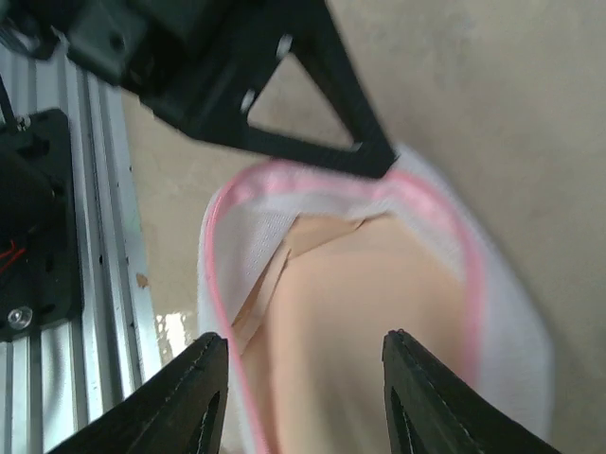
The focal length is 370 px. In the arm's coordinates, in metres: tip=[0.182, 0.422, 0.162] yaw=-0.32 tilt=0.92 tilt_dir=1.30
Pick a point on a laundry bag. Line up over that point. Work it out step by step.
Laundry bag: pixel (320, 260)
Spot straight below the gripper: (320, 384)
Gap right in the image: about 0.001 m
Gap up in the image: about 0.073 m
Image right, in the arm's axes = (cos(yaw), sin(yaw)) = (cos(-0.32), sin(-0.32)) = (0.949, -0.315)
Image up, in the arm's axes = (-sin(yaw), cos(yaw)) = (0.315, 0.949)
Move = gap right * image right + gap up * image up = 0.001 * (0.949, -0.315) + 0.073 * (0.315, 0.949) = (0.024, 0.069) m
Target = tip + move = (0.182, 0.422) + (0.024, 0.069) = (0.206, 0.491) m
Distance to move = sqrt(0.024^2 + 0.069^2) = 0.073 m
Lined up before the move (within 0.02 m)? 0.073 >= 0.02, so no
